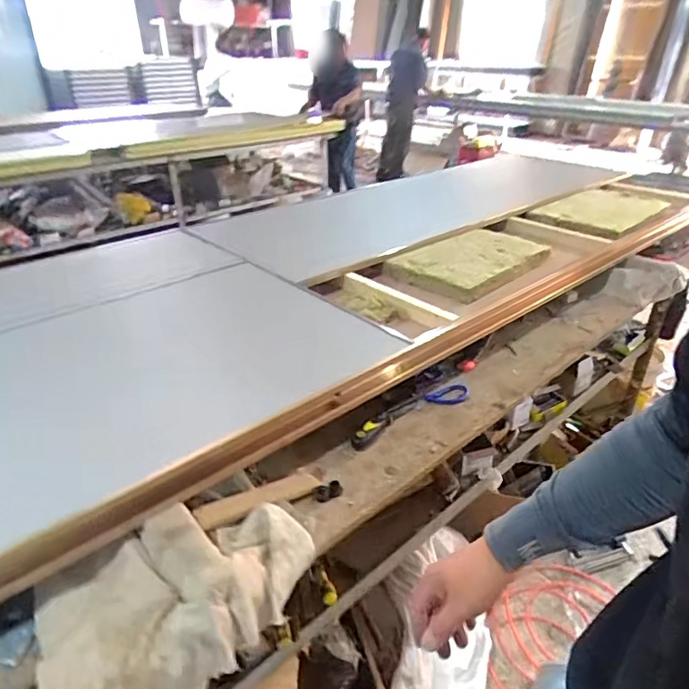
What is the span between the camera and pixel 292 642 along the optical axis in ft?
3.128

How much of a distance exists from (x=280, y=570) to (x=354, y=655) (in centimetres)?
52.2

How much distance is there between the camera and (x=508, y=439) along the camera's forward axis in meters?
1.413

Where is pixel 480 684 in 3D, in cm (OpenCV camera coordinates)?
(31.7, 79.5, 122.6)

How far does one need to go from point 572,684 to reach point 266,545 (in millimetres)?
418

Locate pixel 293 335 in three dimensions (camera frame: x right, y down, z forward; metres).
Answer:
(-0.157, -0.029, 1.597)

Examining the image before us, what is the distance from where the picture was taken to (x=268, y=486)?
2.700ft

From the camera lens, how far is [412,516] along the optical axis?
1189 mm

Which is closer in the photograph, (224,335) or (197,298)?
(197,298)

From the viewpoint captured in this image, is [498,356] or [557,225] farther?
[557,225]

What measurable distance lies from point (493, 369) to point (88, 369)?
947 millimetres

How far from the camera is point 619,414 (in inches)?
80.29

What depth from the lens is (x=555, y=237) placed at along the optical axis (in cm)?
166.0

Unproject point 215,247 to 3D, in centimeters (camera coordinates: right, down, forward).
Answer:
(-34.0, -25.6, 137.9)

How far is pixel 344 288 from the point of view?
127.4 centimetres

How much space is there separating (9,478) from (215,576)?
0.891 m

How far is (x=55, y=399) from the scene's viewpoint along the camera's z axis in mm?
1241

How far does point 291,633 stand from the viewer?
957mm

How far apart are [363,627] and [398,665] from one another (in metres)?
0.107

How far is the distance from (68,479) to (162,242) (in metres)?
0.652

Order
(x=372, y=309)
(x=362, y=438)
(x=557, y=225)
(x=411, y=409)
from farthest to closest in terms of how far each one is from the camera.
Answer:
(x=557, y=225) > (x=372, y=309) > (x=411, y=409) > (x=362, y=438)

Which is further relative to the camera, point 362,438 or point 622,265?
point 622,265

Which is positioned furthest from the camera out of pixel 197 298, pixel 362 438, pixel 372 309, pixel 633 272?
pixel 633 272
